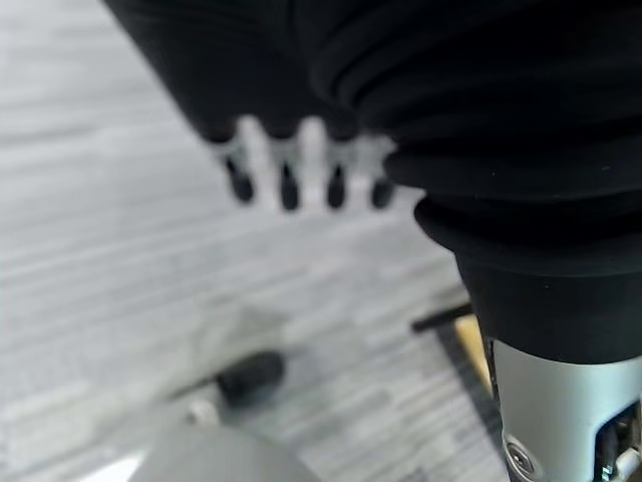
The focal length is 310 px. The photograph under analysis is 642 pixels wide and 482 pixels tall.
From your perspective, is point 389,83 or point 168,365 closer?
point 389,83

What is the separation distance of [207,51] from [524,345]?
0.401 feet

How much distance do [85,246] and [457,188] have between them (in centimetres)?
62.3

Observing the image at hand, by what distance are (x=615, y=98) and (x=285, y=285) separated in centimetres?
54.6

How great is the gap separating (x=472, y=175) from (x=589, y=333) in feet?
0.185

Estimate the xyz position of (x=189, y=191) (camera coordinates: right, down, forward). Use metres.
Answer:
(-0.268, -0.131, 0.607)

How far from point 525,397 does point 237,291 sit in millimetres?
499

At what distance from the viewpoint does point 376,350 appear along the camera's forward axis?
569 mm

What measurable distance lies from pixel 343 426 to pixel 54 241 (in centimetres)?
55.8

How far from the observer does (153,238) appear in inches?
21.82

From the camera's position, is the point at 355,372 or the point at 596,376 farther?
the point at 355,372

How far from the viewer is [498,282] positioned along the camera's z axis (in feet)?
0.297

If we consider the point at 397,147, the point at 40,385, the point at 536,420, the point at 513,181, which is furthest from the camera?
the point at 40,385

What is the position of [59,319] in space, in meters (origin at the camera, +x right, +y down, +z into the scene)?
(-0.403, 0.091, 0.473)

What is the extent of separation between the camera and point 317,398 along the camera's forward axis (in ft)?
1.695

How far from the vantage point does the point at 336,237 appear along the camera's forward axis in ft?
2.108

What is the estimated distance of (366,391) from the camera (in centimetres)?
53.8

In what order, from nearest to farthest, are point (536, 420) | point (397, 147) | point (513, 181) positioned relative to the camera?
point (513, 181) < point (397, 147) < point (536, 420)

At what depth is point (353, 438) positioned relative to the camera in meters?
0.506

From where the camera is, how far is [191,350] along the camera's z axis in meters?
0.498

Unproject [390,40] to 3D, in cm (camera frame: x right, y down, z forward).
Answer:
(1.2, -4.3, 6.2)

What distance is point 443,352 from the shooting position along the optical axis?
1.958ft

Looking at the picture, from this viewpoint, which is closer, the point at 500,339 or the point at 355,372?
the point at 500,339
